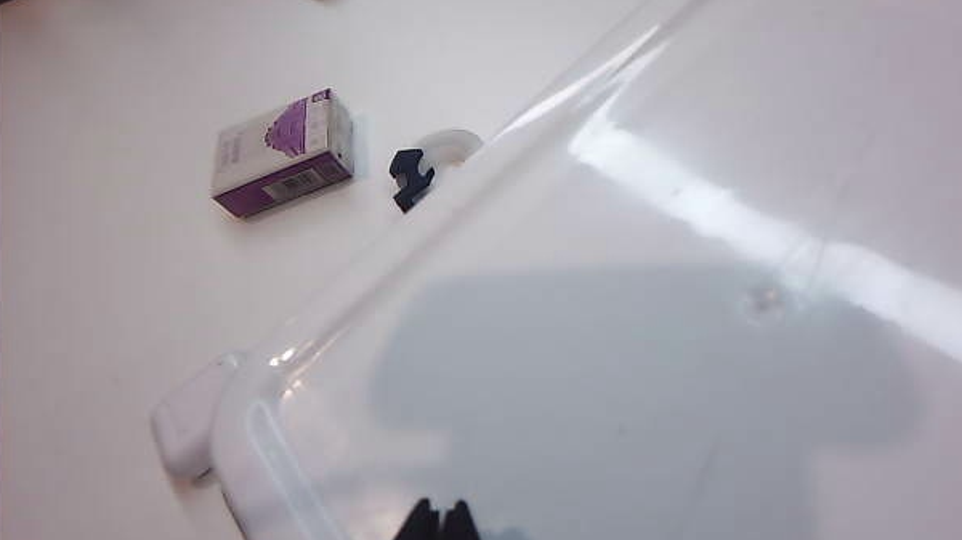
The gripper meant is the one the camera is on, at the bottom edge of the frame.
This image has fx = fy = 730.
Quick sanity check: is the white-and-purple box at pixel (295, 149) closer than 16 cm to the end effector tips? No
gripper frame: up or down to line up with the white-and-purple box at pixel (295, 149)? Down
